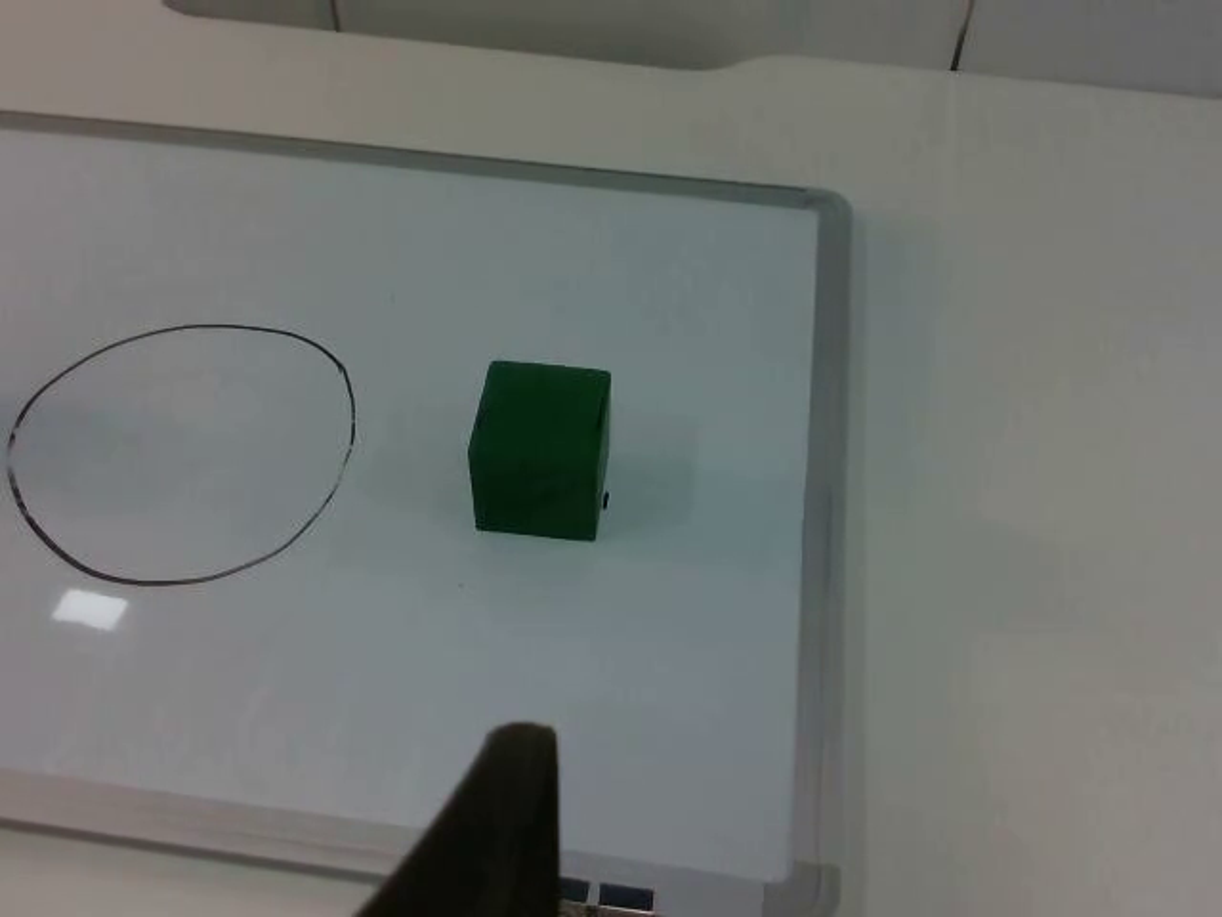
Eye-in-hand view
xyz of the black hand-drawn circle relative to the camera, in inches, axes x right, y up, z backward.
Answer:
(-7.5, 3.1, -21.6)
